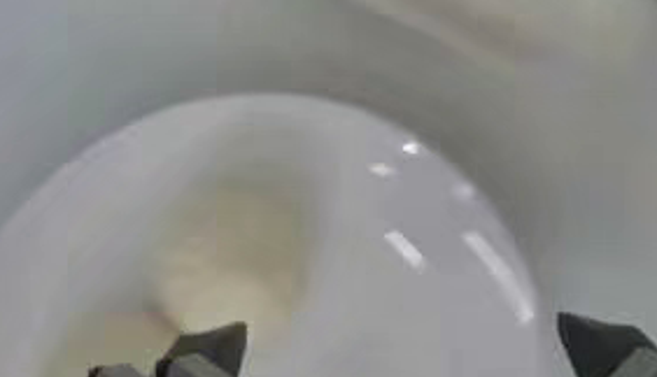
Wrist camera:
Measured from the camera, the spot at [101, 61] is 15.2 in away.
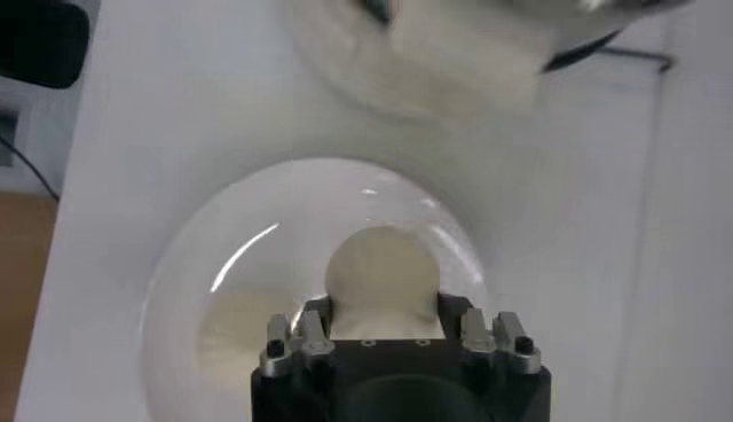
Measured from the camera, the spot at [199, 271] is 12.4 in away.
